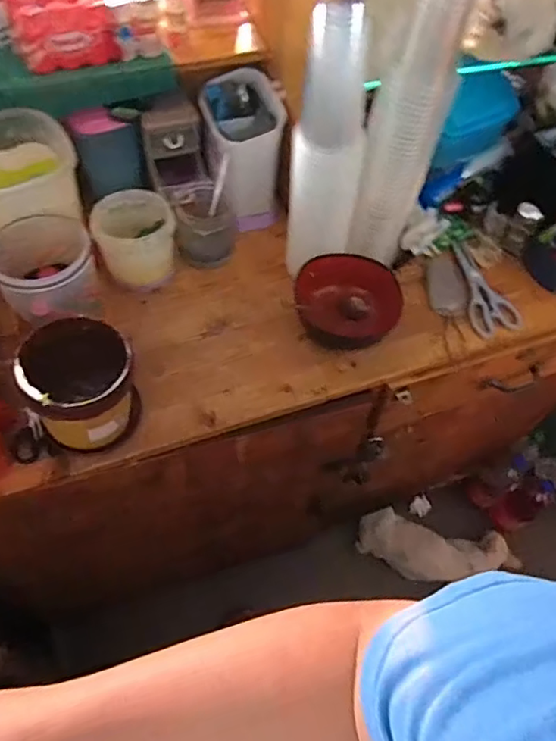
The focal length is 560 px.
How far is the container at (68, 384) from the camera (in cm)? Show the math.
Endpoints: (77, 317), (77, 452)
Real size ≈ 16.6 cm
Size in pixels = 452 - 317 = 135 px
Depth = focal length × real size / size in pixels = 560 × 16.6 / 135 = 68.9 cm
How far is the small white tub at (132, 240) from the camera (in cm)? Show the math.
Endpoints: (133, 189), (133, 289)
Real size ≈ 15.2 cm
Size in pixels = 289 - 189 = 100 px
Depth = focal length × real size / size in pixels = 560 × 15.2 / 100 = 85.1 cm
